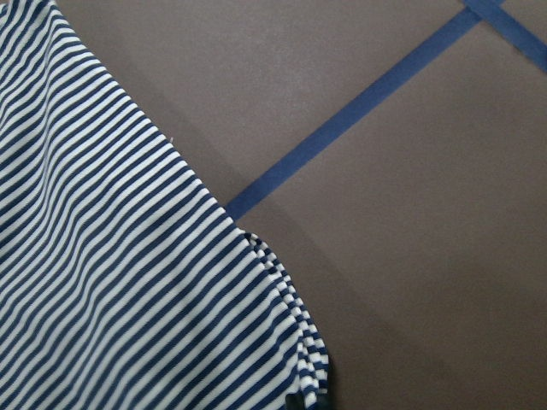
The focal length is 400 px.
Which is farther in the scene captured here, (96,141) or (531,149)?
(96,141)

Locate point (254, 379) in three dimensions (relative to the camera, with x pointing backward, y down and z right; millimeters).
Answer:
(-163, 73, -8)

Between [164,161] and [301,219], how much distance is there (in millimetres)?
71

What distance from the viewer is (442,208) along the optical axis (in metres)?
0.18

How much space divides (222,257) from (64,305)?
3.18 inches

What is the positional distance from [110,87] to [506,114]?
194mm

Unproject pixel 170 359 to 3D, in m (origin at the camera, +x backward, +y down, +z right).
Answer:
(-0.167, 0.066, -0.044)

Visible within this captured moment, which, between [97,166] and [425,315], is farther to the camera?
[97,166]

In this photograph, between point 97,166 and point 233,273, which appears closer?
point 233,273

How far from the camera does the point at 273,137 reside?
0.20m

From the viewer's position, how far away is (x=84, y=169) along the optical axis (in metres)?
0.20

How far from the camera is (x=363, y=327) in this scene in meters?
0.17

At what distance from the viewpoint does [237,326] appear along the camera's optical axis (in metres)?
0.17

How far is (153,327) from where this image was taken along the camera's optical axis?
170 millimetres

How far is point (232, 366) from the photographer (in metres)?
0.17

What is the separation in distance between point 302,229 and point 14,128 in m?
0.17

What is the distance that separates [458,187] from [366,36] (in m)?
0.09

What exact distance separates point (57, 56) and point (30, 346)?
0.494ft

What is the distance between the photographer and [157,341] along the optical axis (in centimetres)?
16.9

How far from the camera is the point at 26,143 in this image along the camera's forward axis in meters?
0.21

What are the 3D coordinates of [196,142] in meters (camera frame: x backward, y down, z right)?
(-0.208, -0.032, -0.041)
